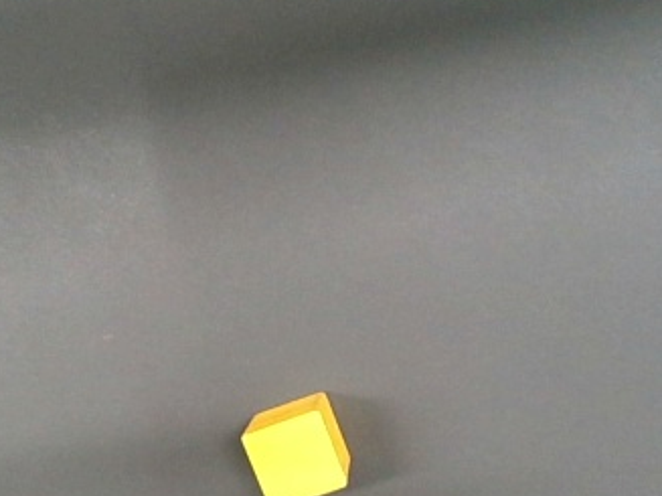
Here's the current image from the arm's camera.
What's the depth to the surface at [339, 11]? Report lengths in millimeters. No need to be exact. Answer: 494 millimetres
Locate the block and estimate the distance from the camera (millimeters). Answer: [296, 454], 457 millimetres
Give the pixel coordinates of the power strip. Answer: Not in the image
Tell me the distance from the camera to the surface at [341, 96]. Report lengths in millimeters. No need to be exact. Answer: 496 millimetres
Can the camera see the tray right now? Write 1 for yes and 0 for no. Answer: 0
